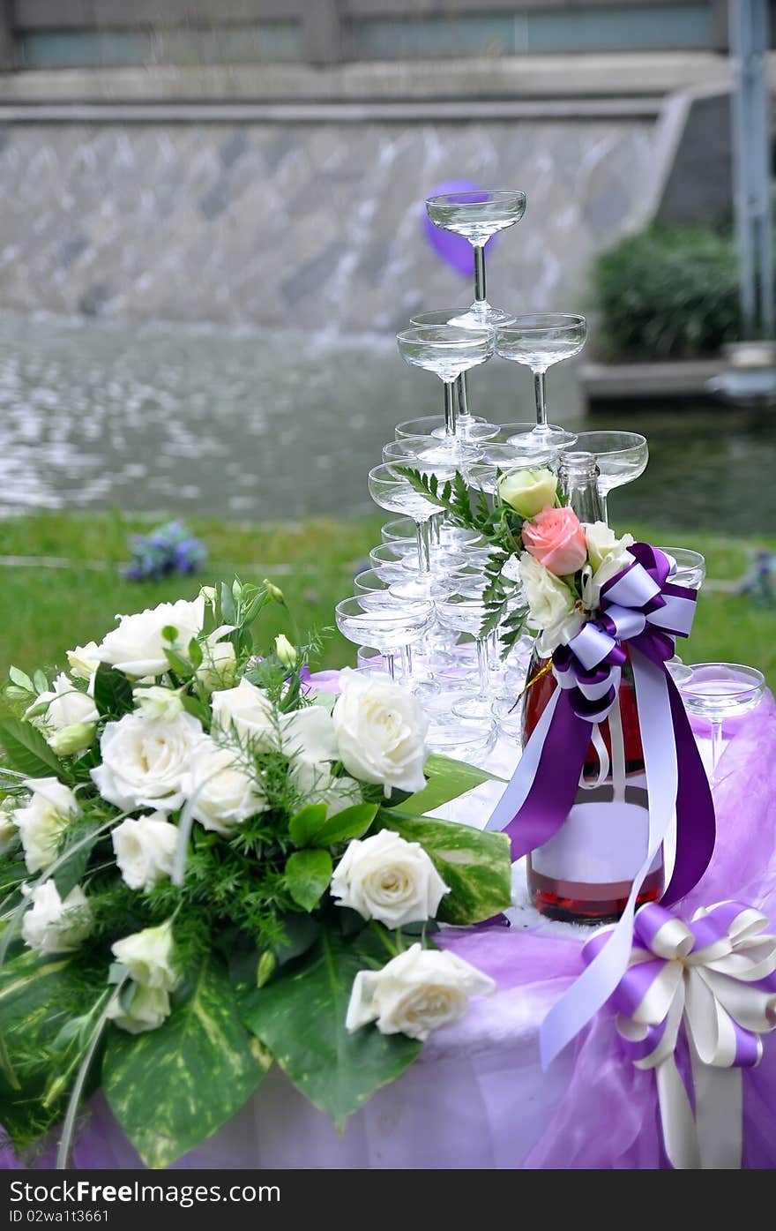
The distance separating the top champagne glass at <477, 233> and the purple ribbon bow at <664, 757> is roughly 0.5 m.
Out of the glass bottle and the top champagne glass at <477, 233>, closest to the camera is the glass bottle.
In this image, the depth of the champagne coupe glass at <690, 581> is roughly 1.6 m.
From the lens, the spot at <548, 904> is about 1.5 m away.
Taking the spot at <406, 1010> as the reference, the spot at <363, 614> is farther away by 0.3 m.
